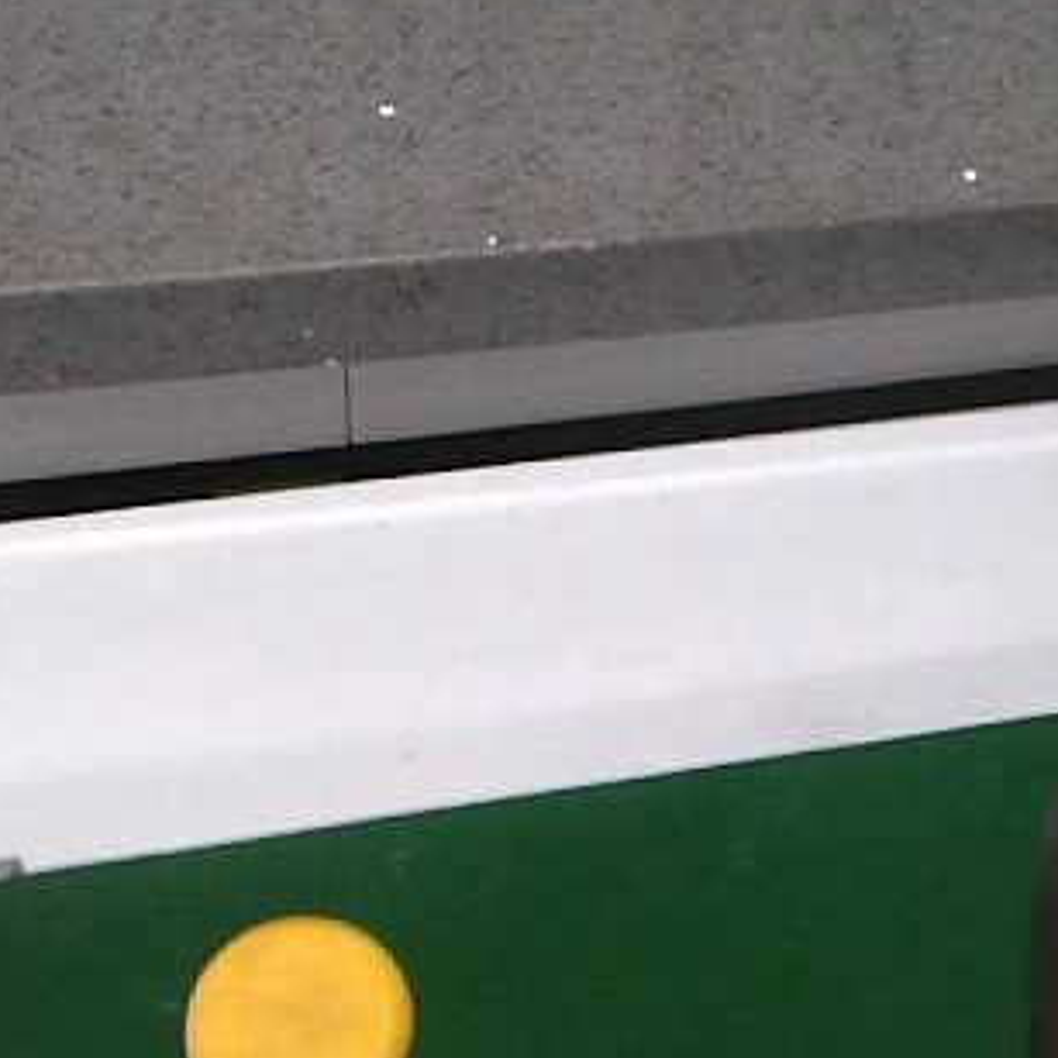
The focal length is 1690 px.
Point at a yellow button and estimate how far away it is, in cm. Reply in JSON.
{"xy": [298, 1011], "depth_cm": 29.0}
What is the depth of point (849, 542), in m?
0.560
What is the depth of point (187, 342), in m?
0.512
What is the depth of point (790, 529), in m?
0.563
